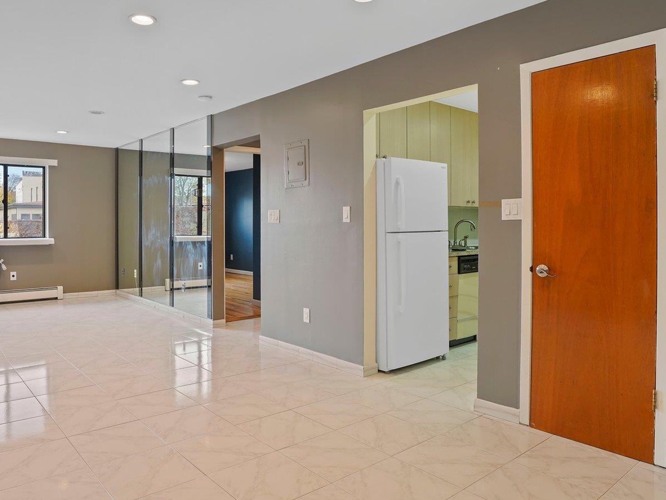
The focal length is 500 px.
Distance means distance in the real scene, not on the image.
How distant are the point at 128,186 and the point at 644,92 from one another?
22.3 ft

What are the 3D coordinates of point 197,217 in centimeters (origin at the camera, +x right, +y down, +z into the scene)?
(-163, -39, 578)

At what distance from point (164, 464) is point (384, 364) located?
2.01 m

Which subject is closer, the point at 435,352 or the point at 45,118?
the point at 435,352

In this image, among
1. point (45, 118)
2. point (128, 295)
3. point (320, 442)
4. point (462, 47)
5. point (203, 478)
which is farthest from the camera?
point (128, 295)

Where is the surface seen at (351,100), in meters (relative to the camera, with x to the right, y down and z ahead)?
(0.14, -1.19, 3.94)

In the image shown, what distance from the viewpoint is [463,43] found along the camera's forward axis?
319 cm

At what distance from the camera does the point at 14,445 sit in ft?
8.31

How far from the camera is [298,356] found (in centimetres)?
447

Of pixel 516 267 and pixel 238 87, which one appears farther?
pixel 238 87

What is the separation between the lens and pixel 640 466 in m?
2.58

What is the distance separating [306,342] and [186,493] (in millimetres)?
2347

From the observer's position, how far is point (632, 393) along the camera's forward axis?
263 centimetres

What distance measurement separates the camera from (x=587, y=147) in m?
2.73

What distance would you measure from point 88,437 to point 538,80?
3188 mm

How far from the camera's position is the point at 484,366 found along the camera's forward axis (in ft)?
10.5

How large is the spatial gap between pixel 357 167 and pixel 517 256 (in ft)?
4.67

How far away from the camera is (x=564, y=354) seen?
287 centimetres

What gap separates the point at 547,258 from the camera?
2.91 m

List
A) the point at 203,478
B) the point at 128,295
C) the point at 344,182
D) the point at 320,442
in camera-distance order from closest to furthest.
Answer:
the point at 203,478 < the point at 320,442 < the point at 344,182 < the point at 128,295

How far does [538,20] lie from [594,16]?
0.29 m

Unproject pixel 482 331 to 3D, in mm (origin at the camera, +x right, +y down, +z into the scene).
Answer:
(900, 488, 3201)
